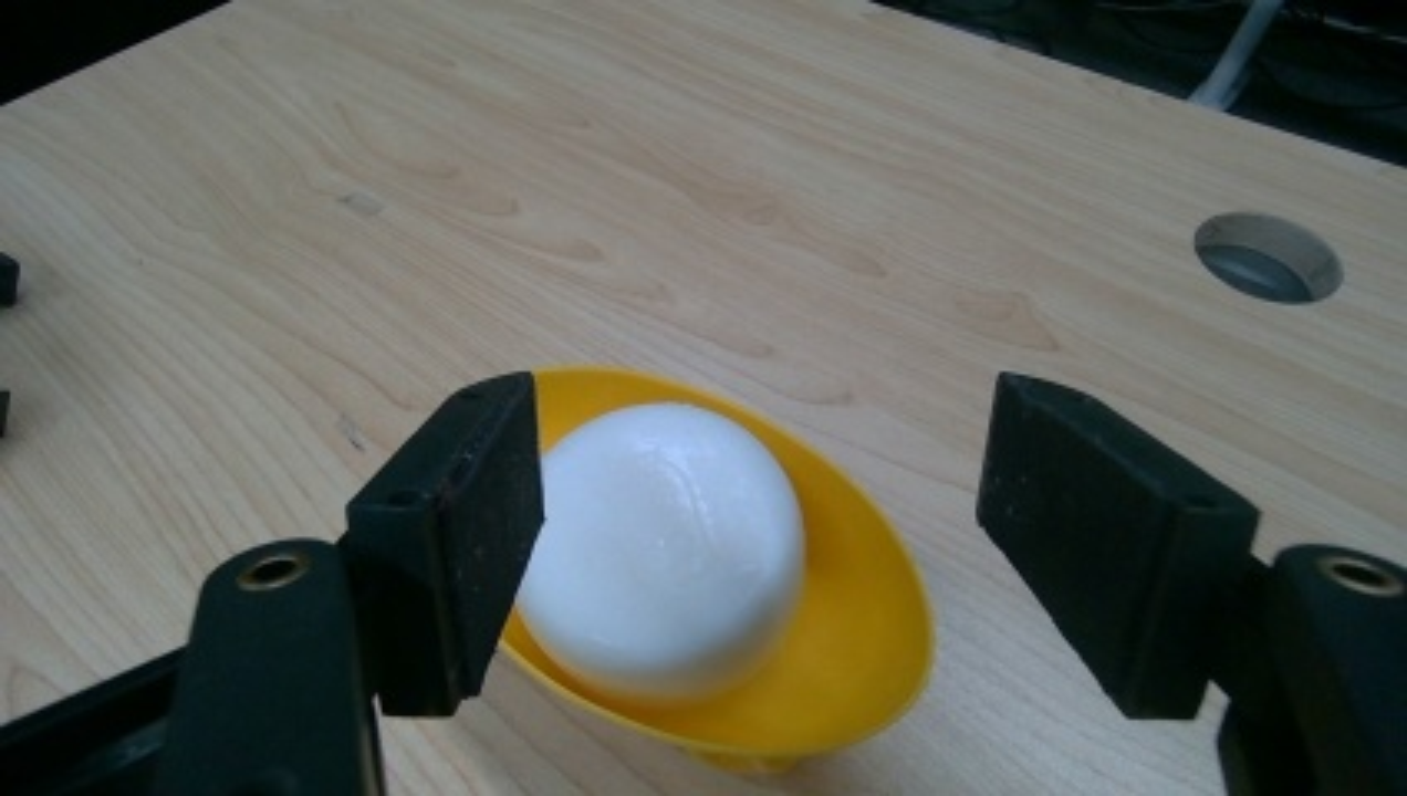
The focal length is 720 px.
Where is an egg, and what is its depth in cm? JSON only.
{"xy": [662, 582], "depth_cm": 14.4}
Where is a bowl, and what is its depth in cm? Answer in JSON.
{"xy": [834, 688], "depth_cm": 15.2}
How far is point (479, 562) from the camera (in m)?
0.077
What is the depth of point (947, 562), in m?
0.209
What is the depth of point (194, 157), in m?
0.346
